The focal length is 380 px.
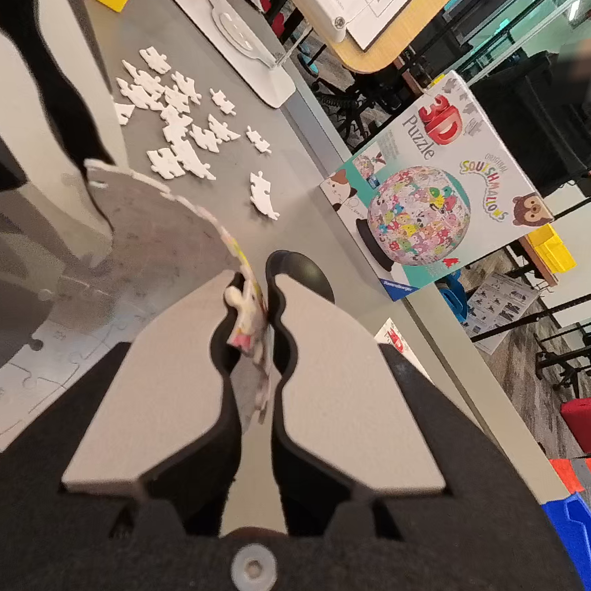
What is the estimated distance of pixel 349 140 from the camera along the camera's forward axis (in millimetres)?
3098

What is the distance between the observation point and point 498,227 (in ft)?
1.474

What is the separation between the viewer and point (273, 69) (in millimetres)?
602

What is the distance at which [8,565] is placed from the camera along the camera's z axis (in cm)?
4.7

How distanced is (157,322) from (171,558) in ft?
0.198

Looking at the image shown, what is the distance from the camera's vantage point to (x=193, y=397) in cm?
7.6

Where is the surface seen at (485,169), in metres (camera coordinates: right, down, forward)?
(0.201, -0.136, 0.441)

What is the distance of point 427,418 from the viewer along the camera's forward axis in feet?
0.254

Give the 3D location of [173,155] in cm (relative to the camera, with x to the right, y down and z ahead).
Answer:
(-11.1, -12.4, 33.0)

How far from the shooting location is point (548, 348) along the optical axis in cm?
488.2

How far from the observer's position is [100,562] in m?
0.046

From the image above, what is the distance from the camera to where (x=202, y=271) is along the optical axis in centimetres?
15.9

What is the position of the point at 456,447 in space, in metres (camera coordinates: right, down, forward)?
(0.029, 0.028, 0.072)
